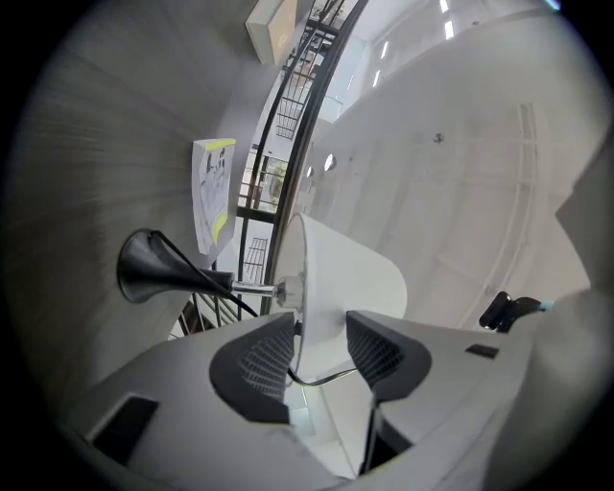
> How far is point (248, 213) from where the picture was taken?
From where the picture was taken, point (248, 213) is about 77.8 cm away.
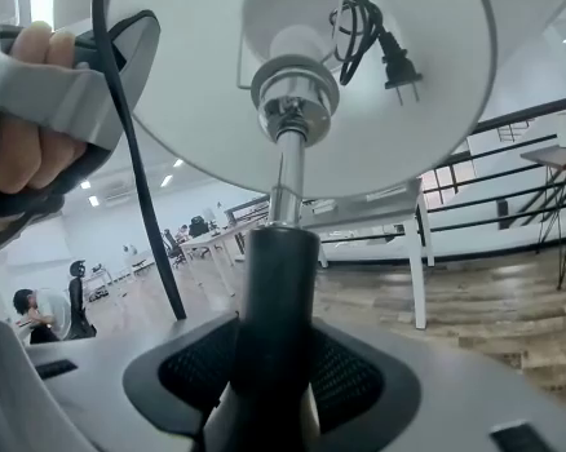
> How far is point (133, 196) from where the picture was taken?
From where the picture was taken, point (133, 196) is about 528.8 cm away.
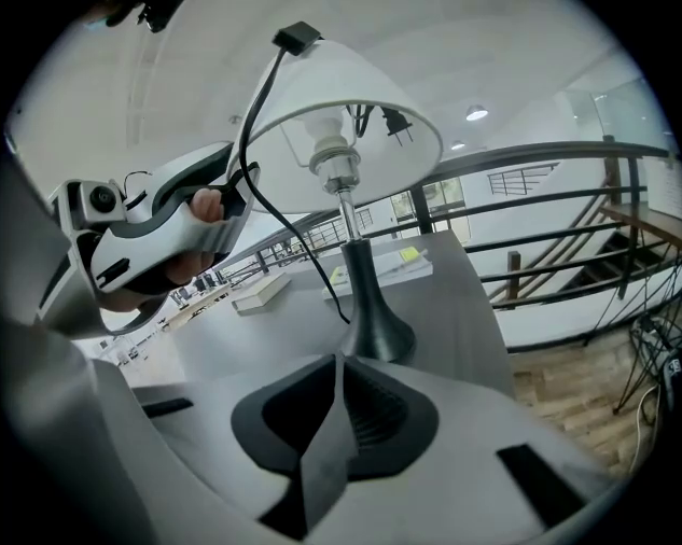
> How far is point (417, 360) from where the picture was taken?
From where the picture was taken, point (417, 360) is about 16.7 cm away.
